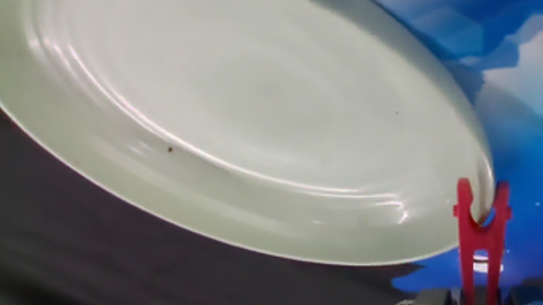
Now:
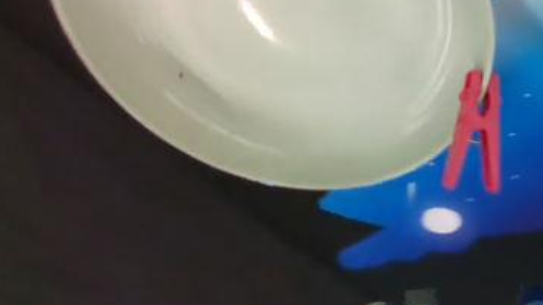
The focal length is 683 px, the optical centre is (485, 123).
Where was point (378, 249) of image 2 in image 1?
[422, 286]
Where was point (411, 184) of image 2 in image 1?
hidden
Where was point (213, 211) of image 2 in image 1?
hidden
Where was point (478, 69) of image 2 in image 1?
[469, 172]
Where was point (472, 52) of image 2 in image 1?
[462, 150]
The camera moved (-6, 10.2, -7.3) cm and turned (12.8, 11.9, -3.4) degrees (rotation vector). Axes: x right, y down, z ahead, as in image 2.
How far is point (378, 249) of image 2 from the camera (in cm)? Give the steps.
Match in image 1: (422, 286)
Lens distortion: small
Without the rotation = (422, 286) rotated by (-12.8, -11.9, 3.4) degrees = (245, 463)
Parallax in y = 463 - 249 = 214 px
Pixels from centre = 463 - 123 = 340 px
Depth = (focal length × move down - pixels from centre × move ahead) / parallax = (683 × 10.2 - 340 × (-7.3)) / 214 = (6966.6 - (-2482)) / 214 = 9448.6 / 214 = 44.2 cm
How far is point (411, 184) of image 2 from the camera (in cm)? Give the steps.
Match in image 1: hidden, so can't triangulate
Estimated depth ≈ 40.4 cm
